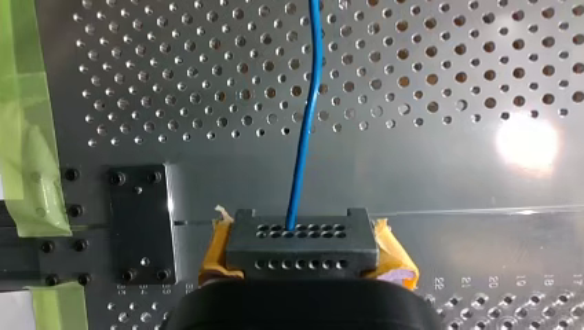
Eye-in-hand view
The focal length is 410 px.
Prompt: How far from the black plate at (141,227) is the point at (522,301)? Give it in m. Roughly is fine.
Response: 0.30 meters

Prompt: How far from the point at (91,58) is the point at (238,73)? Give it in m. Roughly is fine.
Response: 0.12 meters

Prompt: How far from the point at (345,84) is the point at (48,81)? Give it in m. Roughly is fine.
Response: 0.24 meters

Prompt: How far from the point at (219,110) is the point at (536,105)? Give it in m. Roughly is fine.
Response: 0.23 meters

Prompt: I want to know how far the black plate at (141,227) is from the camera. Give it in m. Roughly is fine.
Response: 0.34 meters

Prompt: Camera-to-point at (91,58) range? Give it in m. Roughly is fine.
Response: 0.33 meters

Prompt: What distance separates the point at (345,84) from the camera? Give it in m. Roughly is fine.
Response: 0.31 meters

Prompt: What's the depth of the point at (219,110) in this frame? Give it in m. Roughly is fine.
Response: 0.32 meters

